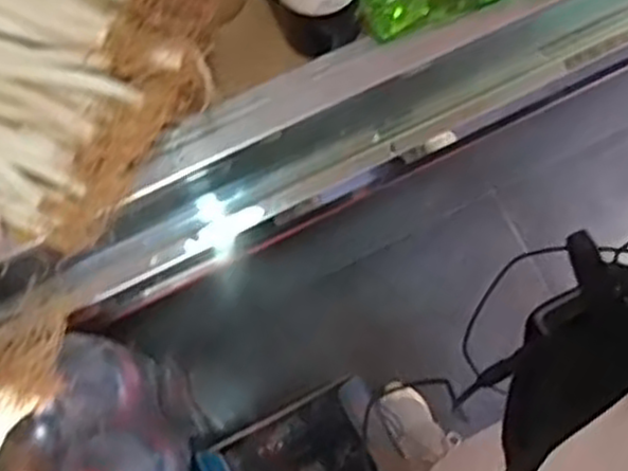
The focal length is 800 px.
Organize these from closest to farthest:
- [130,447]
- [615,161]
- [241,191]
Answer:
[130,447]
[241,191]
[615,161]

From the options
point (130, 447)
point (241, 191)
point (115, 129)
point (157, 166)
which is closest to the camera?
point (115, 129)

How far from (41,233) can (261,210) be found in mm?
320

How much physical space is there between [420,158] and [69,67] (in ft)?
1.592

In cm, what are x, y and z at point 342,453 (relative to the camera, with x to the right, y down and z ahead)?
(4.1, 31.2, 116.9)

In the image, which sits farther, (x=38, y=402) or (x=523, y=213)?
(x=523, y=213)

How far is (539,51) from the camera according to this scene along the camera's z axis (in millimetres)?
965

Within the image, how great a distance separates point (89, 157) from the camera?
0.627 meters

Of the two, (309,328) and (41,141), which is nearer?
(41,141)

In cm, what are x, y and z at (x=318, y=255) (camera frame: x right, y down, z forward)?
(0.8, 3.8, 158.7)

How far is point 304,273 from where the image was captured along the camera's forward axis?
5.215ft

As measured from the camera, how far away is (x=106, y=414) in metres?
0.844

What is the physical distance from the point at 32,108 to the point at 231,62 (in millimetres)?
391

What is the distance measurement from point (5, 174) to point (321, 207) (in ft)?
1.484

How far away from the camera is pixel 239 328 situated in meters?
1.575

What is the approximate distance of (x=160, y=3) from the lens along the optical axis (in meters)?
0.667

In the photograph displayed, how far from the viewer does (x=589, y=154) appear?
5.119ft

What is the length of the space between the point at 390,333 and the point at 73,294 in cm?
70.7

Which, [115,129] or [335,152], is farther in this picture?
[335,152]

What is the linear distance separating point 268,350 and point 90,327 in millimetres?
644

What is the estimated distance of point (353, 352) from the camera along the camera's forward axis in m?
1.435

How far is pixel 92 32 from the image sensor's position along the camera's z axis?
0.645m

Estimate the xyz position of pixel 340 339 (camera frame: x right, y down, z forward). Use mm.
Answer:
(47, 183, 1438)
